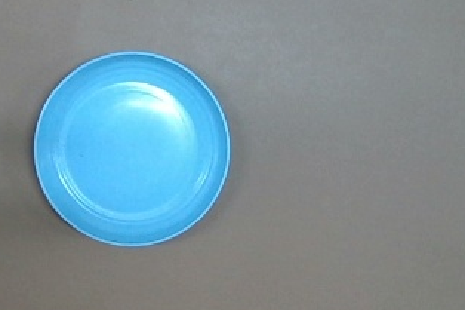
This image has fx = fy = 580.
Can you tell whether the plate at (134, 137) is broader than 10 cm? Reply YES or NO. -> YES
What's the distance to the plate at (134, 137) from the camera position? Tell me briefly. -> Along the camera's viewing axis, the plate at (134, 137) is 59.3 cm out.
